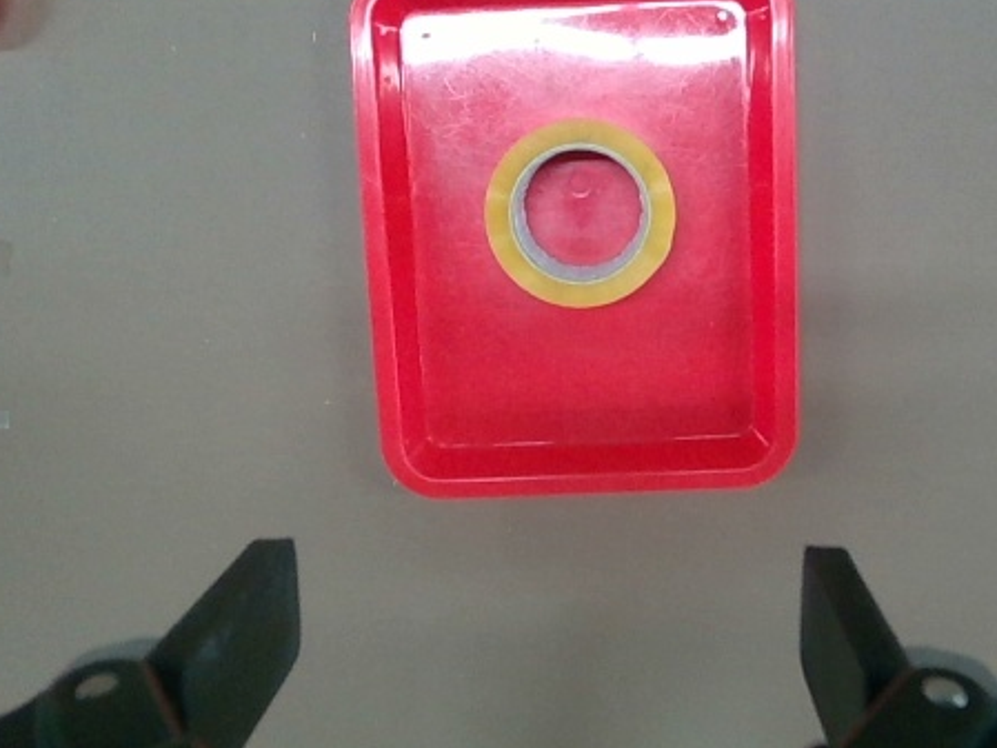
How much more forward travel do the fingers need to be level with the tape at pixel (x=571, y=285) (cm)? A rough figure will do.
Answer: 35 cm
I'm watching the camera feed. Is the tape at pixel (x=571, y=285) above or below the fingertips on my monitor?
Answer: above
